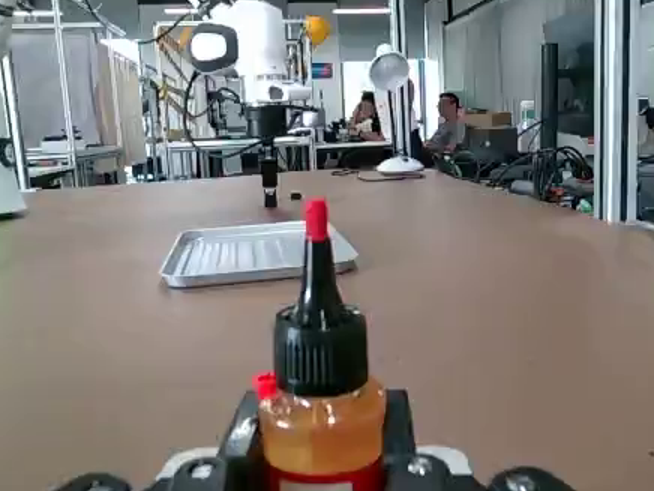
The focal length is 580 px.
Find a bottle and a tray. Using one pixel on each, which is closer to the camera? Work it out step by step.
Bottle: pixel (321, 424), depth ≈ 12.2 cm
Tray: pixel (251, 253), depth ≈ 67.9 cm
Comparison: 12.2 < 67.9
Answer: bottle
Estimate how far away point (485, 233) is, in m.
0.750
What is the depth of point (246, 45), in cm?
98.3
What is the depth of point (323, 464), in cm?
12.1
